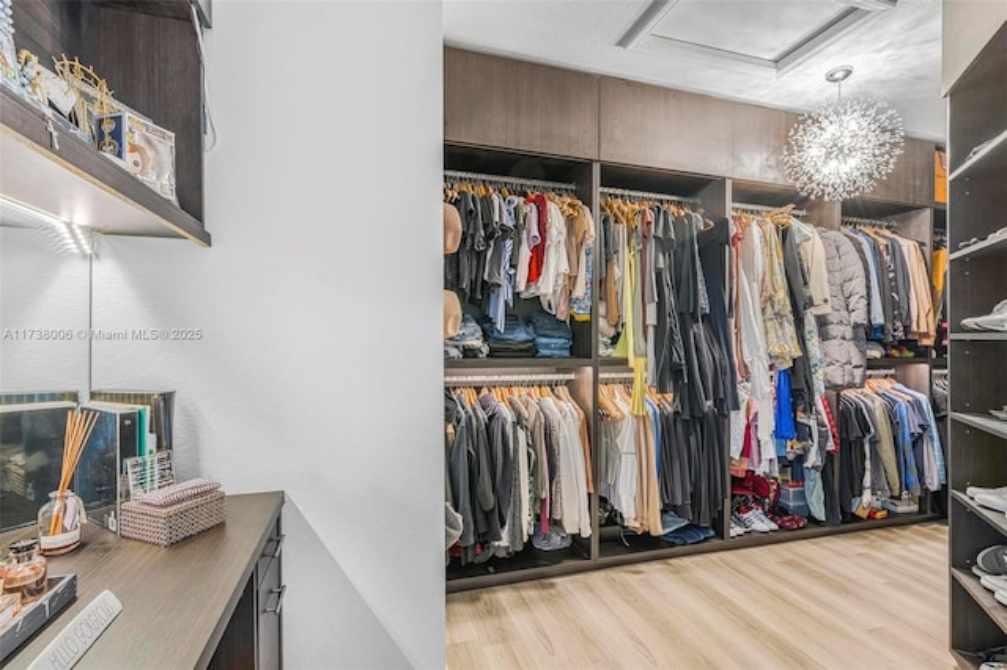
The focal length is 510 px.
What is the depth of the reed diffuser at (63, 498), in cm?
94.3
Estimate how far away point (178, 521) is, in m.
0.980
